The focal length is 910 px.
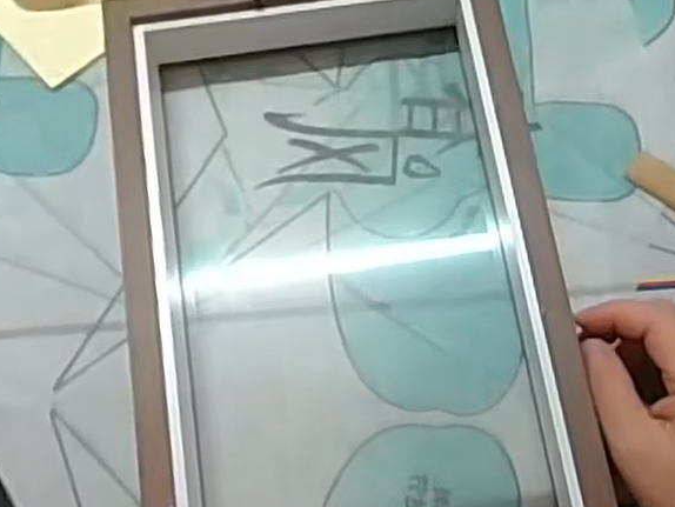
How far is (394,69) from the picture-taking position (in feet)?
1.678

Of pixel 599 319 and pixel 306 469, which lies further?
pixel 306 469

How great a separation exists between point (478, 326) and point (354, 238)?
79 mm

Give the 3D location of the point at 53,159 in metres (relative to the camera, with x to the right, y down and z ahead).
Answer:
(-0.149, -0.049, 0.505)

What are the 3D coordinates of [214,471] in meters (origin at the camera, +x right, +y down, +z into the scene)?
(-0.058, 0.104, 0.440)

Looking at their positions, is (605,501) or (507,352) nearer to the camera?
(605,501)

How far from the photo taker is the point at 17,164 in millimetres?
506

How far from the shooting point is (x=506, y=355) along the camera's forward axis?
1.475 ft

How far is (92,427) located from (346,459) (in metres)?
0.124

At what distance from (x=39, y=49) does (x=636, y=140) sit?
33.3cm

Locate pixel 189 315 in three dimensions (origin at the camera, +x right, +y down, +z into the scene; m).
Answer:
(-0.072, 0.031, 0.459)

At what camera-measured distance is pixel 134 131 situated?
46.0cm

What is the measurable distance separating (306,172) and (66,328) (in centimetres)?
14.5

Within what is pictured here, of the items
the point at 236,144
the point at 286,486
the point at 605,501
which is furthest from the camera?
the point at 236,144

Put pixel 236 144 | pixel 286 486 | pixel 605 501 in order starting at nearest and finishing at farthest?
1. pixel 605 501
2. pixel 286 486
3. pixel 236 144

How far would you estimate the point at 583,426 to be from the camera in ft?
1.290

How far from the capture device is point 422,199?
18.98 inches

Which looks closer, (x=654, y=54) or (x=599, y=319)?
(x=599, y=319)

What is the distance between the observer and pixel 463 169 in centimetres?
48.4

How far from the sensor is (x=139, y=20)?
0.479 metres

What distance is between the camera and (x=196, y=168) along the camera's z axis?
0.495 meters

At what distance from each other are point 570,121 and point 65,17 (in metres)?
0.287

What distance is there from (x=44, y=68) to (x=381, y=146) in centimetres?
19.0
